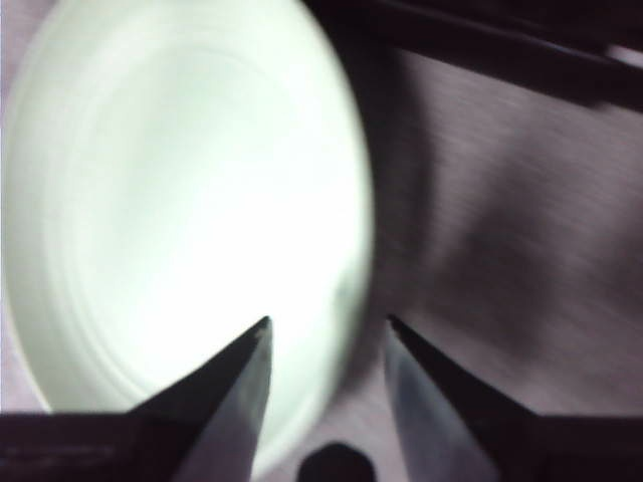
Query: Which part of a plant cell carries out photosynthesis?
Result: The chloroplast
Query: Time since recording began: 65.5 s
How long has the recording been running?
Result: It has been running for 65.5 seconds.
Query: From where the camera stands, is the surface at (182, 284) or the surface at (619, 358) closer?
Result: From the camera's viewpoint, the closer of the surface at (182, 284) and the surface at (619, 358) is the surface at (619, 358).
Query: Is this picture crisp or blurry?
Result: Rather blurry
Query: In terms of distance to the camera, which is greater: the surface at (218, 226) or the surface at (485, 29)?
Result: Of the surface at (218, 226) and the surface at (485, 29), the camera is farther from the surface at (218, 226).
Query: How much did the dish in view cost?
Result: I can't tell its price from a photo.
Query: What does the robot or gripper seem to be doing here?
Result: It may be reaching for the plate, though the photo alone doesn't make that certain.
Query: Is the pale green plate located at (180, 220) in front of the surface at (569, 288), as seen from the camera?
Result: no
